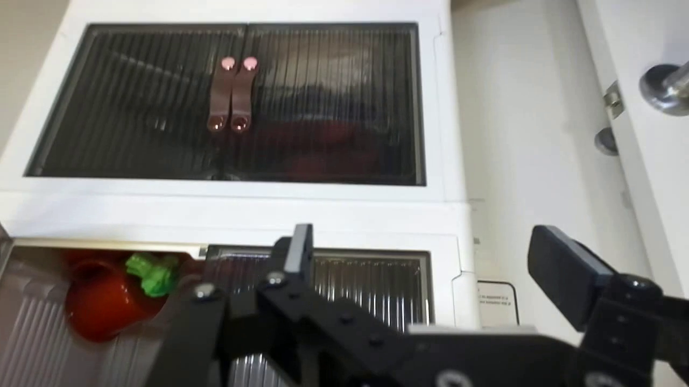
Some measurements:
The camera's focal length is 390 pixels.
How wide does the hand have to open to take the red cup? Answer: 0.096 meters
